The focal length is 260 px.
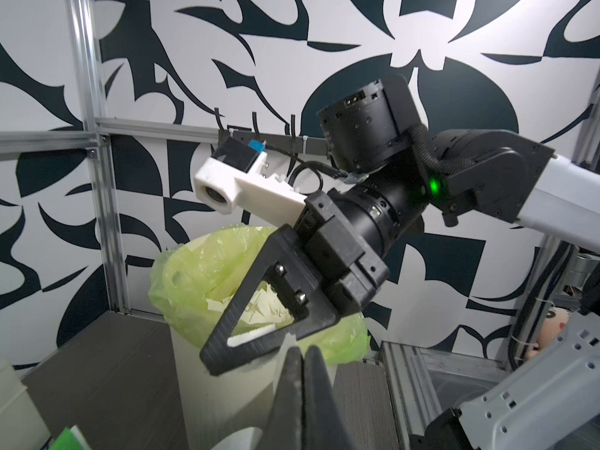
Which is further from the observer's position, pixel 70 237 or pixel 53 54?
pixel 70 237

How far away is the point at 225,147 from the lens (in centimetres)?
19.4

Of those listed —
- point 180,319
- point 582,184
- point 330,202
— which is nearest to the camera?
point 330,202

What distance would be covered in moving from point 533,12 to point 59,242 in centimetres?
101.3

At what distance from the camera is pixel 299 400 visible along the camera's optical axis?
7.1 centimetres

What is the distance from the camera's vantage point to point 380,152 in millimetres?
198

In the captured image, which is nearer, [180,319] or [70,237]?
[180,319]

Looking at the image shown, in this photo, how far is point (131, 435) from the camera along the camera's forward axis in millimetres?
436

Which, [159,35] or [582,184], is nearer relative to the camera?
[582,184]

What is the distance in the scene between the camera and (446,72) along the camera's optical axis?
0.474 metres

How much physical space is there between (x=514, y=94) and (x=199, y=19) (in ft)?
2.037

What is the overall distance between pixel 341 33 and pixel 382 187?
413 mm

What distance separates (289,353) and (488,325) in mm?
720

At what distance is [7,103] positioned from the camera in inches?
17.15

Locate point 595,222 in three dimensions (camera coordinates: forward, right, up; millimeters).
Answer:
(211, 242, 2)

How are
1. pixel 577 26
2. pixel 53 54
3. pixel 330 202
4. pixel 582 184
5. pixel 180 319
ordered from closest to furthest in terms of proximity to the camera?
pixel 330 202 → pixel 582 184 → pixel 180 319 → pixel 577 26 → pixel 53 54

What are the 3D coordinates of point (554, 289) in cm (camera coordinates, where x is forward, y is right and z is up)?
(53.5, 52.3, -12.3)

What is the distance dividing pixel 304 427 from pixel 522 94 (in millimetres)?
637

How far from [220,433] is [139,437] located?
22.8 cm

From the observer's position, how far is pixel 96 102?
565 mm

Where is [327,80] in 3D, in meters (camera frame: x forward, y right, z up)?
(0.507, 0.054, 0.271)

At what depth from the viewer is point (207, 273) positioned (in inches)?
16.20

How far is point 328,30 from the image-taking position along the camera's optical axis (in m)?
0.480
